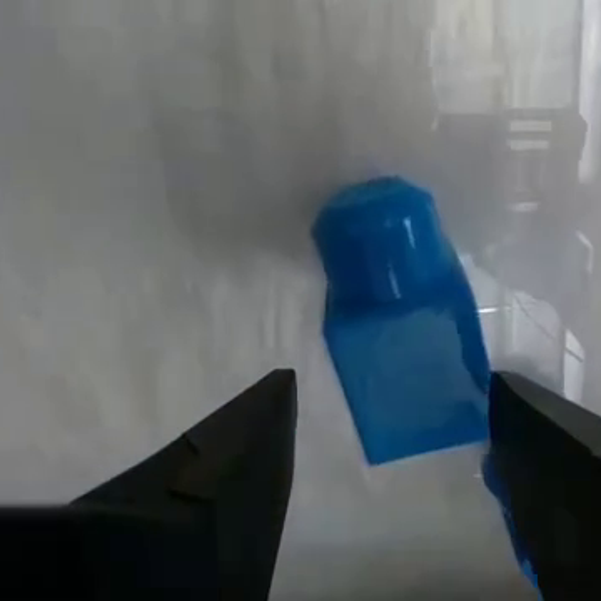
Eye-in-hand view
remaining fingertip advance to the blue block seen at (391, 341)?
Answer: 1.2 cm forward.
